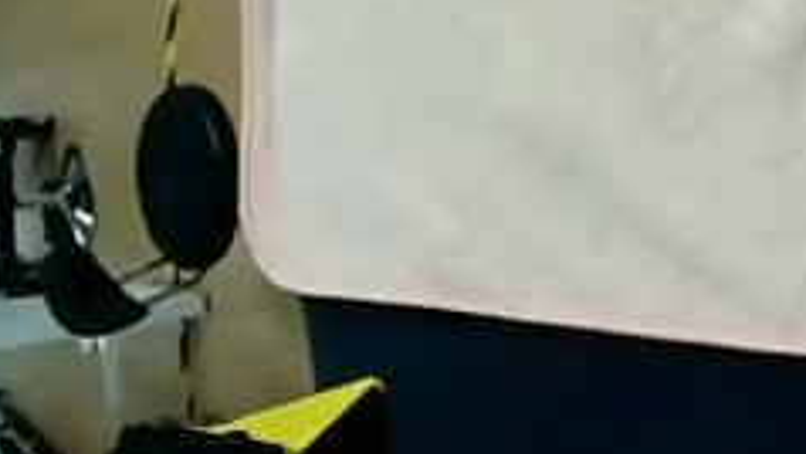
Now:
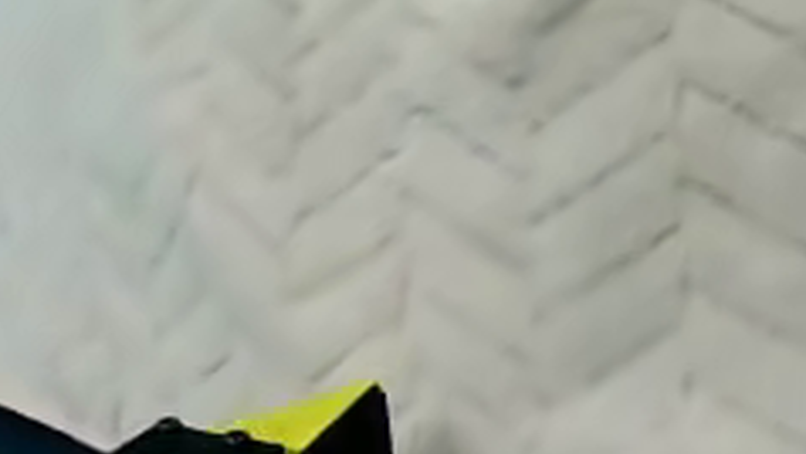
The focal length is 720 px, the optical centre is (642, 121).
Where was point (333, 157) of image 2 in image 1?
[682, 121]
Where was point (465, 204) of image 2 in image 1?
[759, 143]
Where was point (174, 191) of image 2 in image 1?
[568, 144]
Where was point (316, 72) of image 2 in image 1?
[669, 76]
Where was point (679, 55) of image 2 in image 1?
out of view
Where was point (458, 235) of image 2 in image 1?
[755, 159]
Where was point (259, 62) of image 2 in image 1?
[629, 70]
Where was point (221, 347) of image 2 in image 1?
[602, 232]
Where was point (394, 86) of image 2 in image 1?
[718, 84]
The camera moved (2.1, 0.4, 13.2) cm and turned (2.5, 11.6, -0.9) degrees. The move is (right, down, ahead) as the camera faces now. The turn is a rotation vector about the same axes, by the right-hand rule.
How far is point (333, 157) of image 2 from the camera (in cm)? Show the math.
Same point in image 1: (682, 121)
Lens distortion: too large to triangulate
Estimated depth ≈ 13.1 cm
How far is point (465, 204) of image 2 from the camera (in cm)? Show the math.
Same point in image 1: (759, 143)
Lens distortion: small
With the camera's turn undone = (759, 143) rotated by (-2.5, -11.6, 0.9) degrees = (612, 175)
Shift in x = 612 − 465 = 147 px
Pixels from centre = 612 − 642 = -30 px
Depth = (focal length × move right − pixels from centre × move ahead) ÷ shift = (720 × 2.1 − (-30) × 13.2) ÷ 147 = (1512 − (-396)) ÷ 147 = 1908 ÷ 147 = 13.0 cm
